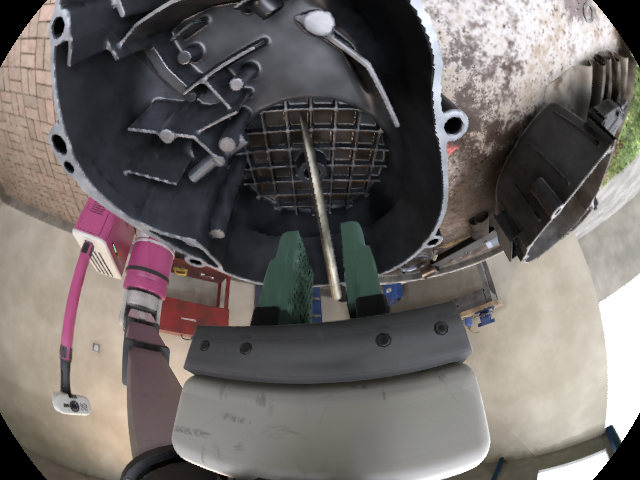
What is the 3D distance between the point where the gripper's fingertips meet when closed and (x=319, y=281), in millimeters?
39

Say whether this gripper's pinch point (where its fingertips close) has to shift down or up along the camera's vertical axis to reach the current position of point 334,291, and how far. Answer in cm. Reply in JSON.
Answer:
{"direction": "down", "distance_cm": 3.0}

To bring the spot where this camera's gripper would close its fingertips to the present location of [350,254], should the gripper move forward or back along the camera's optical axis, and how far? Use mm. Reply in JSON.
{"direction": "back", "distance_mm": 34}

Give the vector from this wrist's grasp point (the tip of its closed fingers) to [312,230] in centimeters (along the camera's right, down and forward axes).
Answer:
(-1.0, -1.6, 7.3)

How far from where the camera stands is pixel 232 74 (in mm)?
85

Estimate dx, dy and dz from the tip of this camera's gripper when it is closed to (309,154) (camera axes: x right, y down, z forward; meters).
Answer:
(-0.010, -0.060, -0.001)

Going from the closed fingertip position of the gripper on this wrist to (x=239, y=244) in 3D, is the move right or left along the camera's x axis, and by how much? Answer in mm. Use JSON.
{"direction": "left", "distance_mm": 62}

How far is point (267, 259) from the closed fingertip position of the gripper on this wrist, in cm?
5.6

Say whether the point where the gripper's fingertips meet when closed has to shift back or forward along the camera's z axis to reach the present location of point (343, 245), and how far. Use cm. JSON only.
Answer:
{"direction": "back", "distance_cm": 2.8}

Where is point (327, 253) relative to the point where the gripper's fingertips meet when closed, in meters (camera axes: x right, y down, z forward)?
(0.002, 0.002, 0.014)

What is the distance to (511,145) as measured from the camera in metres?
0.15

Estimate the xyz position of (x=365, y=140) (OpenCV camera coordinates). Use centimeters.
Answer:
(3.4, -7.4, 14.9)

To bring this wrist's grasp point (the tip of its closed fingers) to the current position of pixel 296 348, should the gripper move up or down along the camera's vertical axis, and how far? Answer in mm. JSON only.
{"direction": "down", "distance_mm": 26}

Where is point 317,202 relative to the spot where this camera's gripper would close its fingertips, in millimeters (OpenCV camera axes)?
(-5, -31, 6)

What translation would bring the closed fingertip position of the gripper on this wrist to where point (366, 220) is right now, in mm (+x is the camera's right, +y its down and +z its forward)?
(37, -24, 54)

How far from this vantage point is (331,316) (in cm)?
317.2

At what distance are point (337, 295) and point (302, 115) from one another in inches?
4.93

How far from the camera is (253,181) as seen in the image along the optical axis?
0.17m
